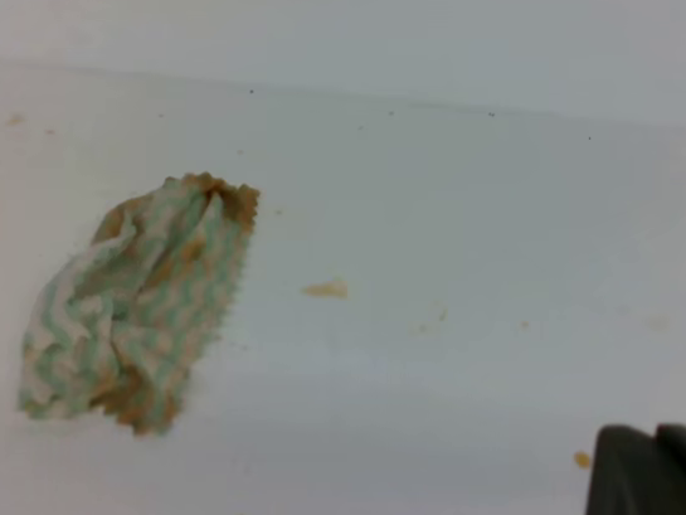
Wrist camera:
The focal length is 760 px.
**Question:** Does the point at (613,263) appear deeper in the image than the point at (141,0)? (yes/no)
**Answer:** no

**Question:** What distance separates the point at (222,113) from the camera?
**Answer:** Approximately 0.570 m.

**Question:** The point at (613,263) is how far from the point at (33,207)?
**Answer:** ~0.352 m

**Question:** Which one is closer up, the point at (33,207) or the point at (205,396)?
**Answer:** The point at (205,396) is closest.

**Question:** is the point at (393,254) nearer to camera compared to the point at (134,482)
(yes/no)
**Answer:** no

